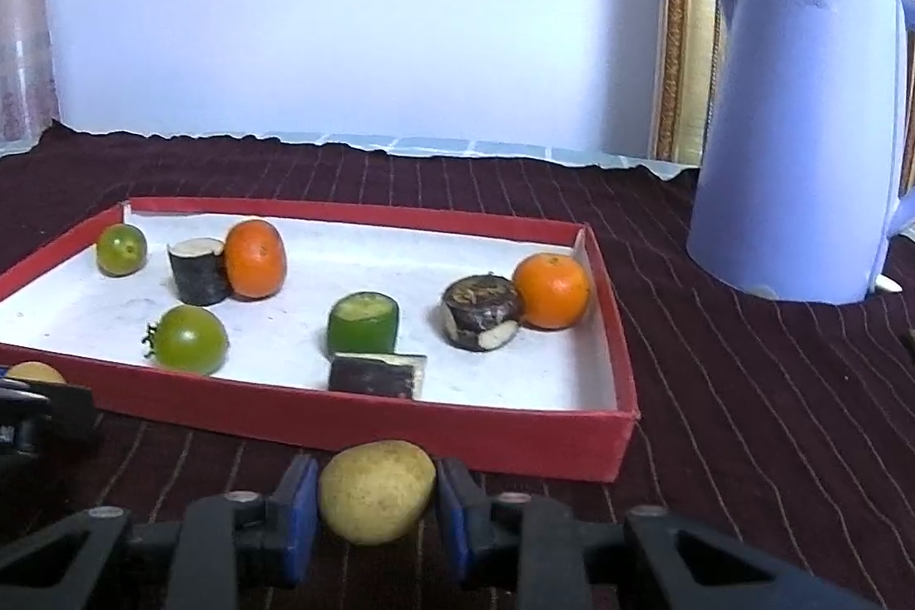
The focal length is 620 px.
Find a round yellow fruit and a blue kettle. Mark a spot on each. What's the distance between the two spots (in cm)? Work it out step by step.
Round yellow fruit: at (377, 487), depth: about 12.5 cm
Blue kettle: at (797, 205), depth: about 31.7 cm
Offset in the image plane: about 28.1 cm
Depth offset = 31.7 - 12.5 = 19.2 cm
Straight-line distance = sqrt(offset in the image plane^2 + depth offset^2) = sqrt(28.1^2 + 19.2^2) = 34.0 cm
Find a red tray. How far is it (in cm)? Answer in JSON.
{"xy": [580, 445], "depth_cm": 20.5}
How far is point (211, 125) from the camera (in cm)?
108.7
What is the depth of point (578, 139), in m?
0.872
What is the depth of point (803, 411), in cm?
24.1
